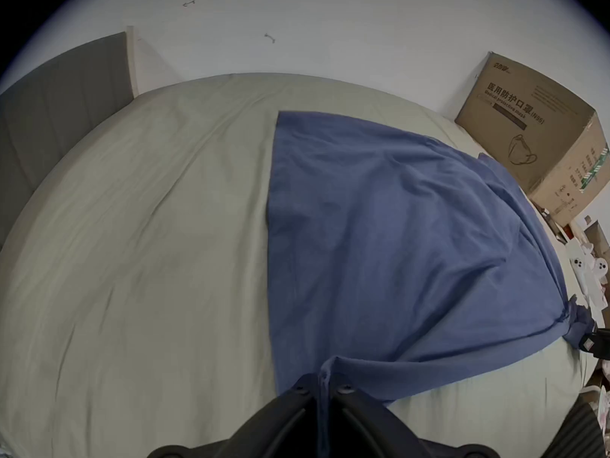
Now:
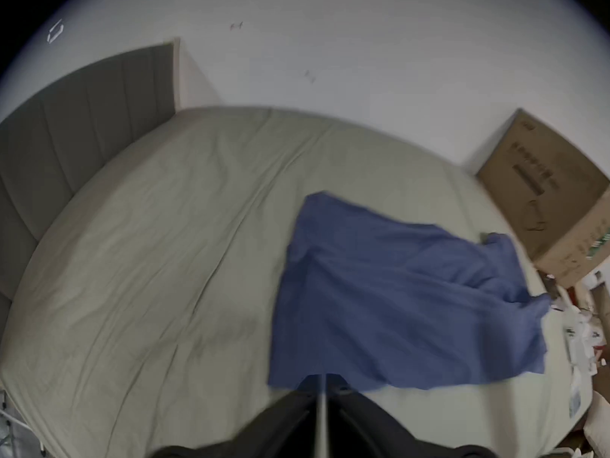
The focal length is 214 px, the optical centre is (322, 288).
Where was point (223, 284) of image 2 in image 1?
[176, 203]
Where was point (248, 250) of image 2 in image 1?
[208, 168]
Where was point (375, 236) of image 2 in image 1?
[361, 147]
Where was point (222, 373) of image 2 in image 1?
[169, 311]
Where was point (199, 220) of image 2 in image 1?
[154, 157]
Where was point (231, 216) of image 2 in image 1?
[189, 146]
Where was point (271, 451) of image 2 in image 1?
on the gripper
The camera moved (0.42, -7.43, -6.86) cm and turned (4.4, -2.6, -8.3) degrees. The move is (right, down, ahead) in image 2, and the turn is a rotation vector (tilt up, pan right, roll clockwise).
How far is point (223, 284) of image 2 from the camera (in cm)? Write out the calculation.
Same point in image 1: (176, 203)
Lens distortion: too large to triangulate
Estimated depth ≈ 22.9 cm
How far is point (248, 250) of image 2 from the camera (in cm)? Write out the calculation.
Same point in image 1: (208, 168)
Lens distortion: too large to triangulate
Estimated depth ≈ 25.7 cm
